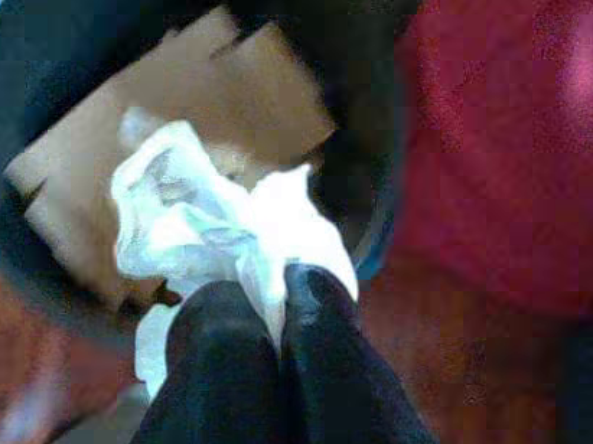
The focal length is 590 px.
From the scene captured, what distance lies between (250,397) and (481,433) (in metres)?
0.676

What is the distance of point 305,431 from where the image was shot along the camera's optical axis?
2.26 inches

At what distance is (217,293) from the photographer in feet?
0.253

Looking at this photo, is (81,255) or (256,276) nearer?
(256,276)

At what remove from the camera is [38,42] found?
409mm

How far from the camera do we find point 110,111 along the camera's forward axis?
45.5 cm

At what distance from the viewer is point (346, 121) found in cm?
47.6

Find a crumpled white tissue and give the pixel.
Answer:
(214, 218)

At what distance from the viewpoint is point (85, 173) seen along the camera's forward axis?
44.1 cm

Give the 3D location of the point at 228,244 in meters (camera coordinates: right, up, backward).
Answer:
(-0.011, -0.004, -0.090)

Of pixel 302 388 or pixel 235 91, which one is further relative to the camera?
pixel 235 91

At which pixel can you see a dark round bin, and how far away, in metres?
(10, 111), 0.409 metres

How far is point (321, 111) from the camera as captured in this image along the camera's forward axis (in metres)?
0.498

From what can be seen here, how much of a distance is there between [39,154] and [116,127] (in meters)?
0.062

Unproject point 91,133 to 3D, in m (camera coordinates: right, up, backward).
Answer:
(-0.159, 0.069, -0.445)

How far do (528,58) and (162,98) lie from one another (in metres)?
0.288

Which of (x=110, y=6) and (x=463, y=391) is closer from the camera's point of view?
(x=110, y=6)

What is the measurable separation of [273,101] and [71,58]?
16.5 centimetres

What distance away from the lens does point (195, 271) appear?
96mm
